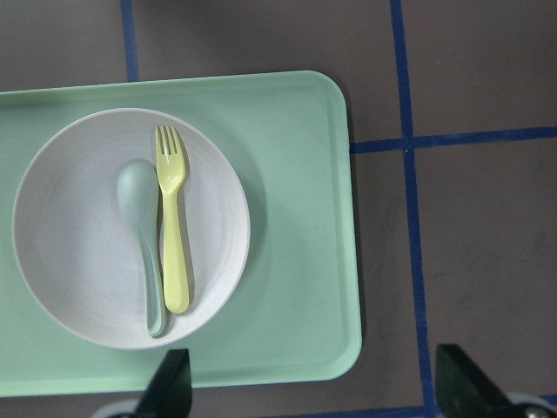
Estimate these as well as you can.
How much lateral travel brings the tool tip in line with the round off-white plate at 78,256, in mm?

Left by 191 mm

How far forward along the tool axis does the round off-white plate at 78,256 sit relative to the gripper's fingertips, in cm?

19.3 cm

